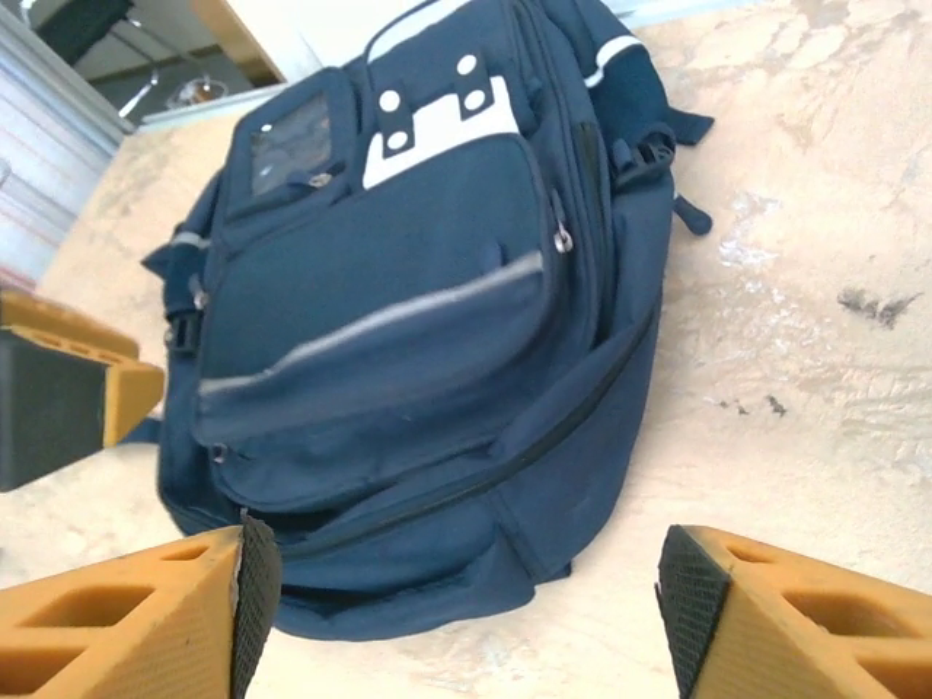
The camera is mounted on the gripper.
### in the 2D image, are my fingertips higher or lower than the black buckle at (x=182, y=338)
The fingertips are lower in the 2D image.

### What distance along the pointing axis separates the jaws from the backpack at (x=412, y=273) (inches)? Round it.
9 inches ahead.

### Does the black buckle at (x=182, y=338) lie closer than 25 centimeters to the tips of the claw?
No

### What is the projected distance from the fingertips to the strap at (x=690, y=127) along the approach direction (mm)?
Approximately 351 millimeters.

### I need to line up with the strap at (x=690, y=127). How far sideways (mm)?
Looks like 152 millimeters to the right.

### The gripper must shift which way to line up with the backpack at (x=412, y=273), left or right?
Left, as far as I can tell.

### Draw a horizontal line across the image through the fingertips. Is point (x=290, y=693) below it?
Yes.

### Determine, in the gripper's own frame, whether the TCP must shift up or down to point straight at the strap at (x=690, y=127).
For pointing at the strap at (x=690, y=127), the required vertical shift in gripper coordinates is up.

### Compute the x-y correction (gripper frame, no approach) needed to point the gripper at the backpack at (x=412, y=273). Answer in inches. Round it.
In gripper coordinates, pointing the fingers straight at the backpack at (x=412, y=273) calls for a shift of 1 inch to the left and 1 inch down.

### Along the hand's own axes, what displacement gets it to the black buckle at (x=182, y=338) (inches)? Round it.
Shift 8 inches to the left, 4 inches down and 12 inches forward.

